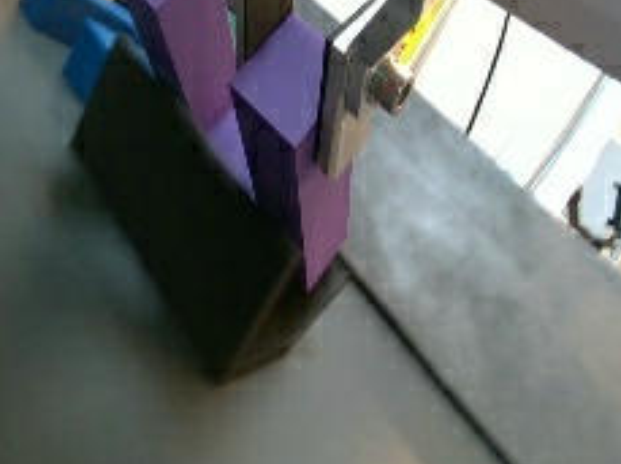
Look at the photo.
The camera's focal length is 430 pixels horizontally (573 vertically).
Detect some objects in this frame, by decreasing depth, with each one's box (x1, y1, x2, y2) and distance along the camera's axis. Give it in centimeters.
blue plastic block: [62, 19, 117, 106]; 24.9 cm
black block: [73, 35, 350, 380]; 15.7 cm

